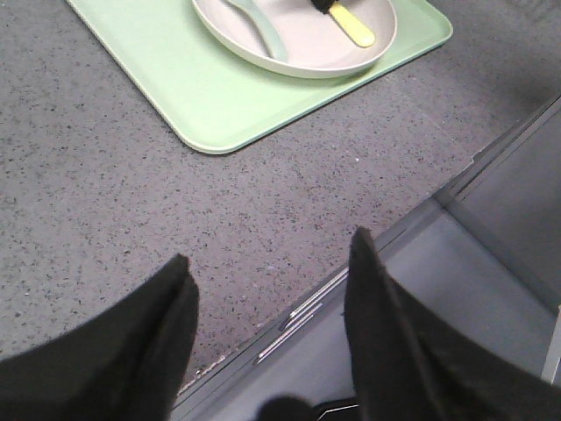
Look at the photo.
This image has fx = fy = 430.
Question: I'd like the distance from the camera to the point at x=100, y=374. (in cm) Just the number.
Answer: 6.6

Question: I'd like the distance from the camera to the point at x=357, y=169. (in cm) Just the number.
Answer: 38.9

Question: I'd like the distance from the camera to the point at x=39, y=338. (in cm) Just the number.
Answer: 26.4

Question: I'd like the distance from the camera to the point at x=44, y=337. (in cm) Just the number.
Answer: 26.5

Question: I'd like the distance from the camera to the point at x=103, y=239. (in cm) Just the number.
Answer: 30.6

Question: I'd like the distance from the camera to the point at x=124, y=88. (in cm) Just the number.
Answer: 38.4

